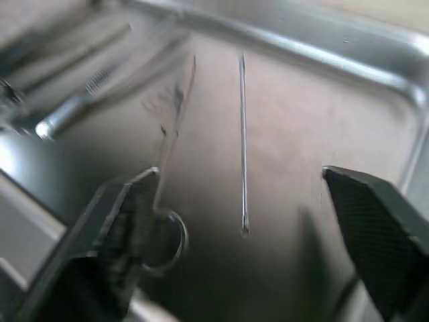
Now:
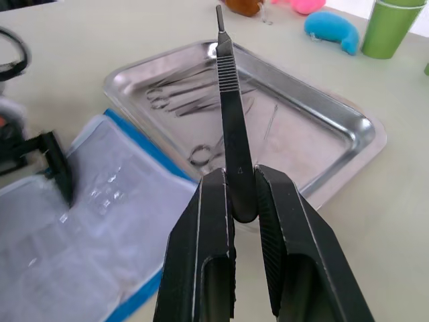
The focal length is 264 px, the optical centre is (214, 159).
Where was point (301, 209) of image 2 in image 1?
on the gripper
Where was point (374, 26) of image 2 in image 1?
out of view
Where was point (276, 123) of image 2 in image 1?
[254, 98]
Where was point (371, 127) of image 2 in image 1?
out of view
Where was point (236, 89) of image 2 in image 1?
moved
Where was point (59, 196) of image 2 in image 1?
out of view
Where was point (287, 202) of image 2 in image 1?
on the gripper
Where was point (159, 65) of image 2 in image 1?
out of view
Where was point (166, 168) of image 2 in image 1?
out of view
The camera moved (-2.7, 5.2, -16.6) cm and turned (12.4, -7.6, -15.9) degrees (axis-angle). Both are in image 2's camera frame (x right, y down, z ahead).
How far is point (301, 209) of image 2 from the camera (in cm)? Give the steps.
In image 1: it moves with the camera, so can't triangulate
Depth by eye ≈ 6.8 cm
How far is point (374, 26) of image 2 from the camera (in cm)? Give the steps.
In image 1: out of view, so can't triangulate
Depth by eye ≈ 41.7 cm
